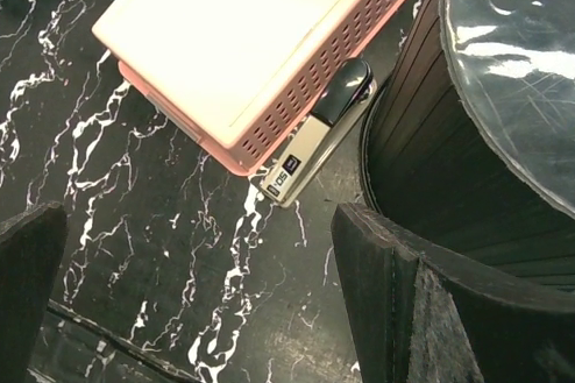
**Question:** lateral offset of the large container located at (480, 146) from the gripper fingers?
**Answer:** From here, 0.101 m right.

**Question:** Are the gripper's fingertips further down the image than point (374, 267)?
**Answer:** No.

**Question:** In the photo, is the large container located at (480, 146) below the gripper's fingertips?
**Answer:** No.

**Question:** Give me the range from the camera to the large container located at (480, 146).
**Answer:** The depth is 0.163 m.

